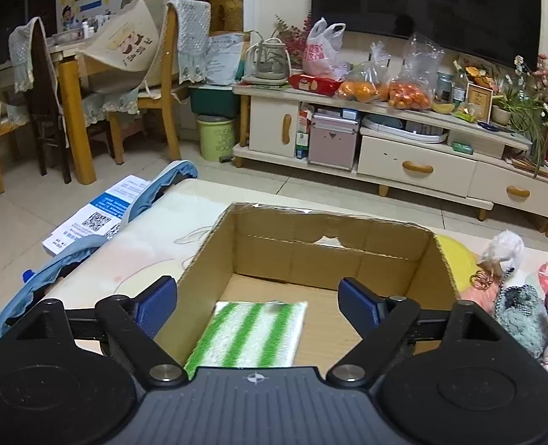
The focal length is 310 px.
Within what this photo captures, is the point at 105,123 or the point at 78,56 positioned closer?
the point at 78,56

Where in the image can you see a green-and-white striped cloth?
(251, 333)

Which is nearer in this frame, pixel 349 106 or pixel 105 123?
pixel 349 106

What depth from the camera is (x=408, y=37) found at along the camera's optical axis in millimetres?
1113

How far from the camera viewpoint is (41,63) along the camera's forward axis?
95.3 cm

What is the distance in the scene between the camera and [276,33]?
51.88 inches

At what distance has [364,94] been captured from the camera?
1.111 m

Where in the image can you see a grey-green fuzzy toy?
(525,320)

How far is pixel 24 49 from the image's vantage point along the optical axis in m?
0.881

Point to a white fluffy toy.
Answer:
(501, 249)

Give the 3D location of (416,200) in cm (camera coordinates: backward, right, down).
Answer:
(-130.7, 62.2, -9.2)

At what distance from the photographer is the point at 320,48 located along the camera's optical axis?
1142mm

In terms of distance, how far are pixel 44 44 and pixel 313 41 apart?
3.646ft

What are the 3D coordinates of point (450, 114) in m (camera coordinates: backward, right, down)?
(-1.120, 0.725, -0.436)

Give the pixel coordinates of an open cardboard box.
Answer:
(440, 255)

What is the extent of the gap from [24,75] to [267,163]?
1222mm

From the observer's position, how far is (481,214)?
46.13 inches

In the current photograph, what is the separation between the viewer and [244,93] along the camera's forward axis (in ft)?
4.254

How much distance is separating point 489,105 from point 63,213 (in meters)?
1.792

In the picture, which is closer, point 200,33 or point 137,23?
point 137,23

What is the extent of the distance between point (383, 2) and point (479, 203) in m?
0.941

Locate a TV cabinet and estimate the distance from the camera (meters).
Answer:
(403, 141), 1.160 meters
